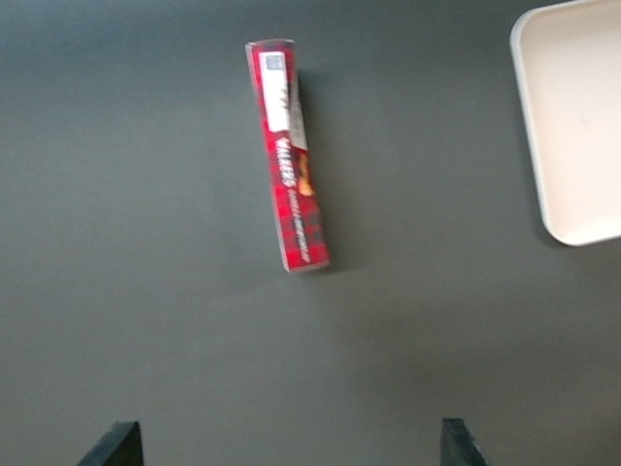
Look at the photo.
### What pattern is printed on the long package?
A red and dark tartan check

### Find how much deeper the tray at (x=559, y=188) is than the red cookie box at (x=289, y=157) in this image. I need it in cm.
7.6 centimetres

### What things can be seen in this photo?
A long red package, a pale tray and two dark gripper tips are in view on a grey surface.

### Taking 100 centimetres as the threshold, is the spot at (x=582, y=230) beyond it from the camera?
Nope

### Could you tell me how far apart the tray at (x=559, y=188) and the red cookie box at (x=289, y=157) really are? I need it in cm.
31.5 centimetres

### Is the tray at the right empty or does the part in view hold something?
The part of the tray in view is empty.

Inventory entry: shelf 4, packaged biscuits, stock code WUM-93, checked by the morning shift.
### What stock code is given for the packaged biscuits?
The stock code is WUM-93.

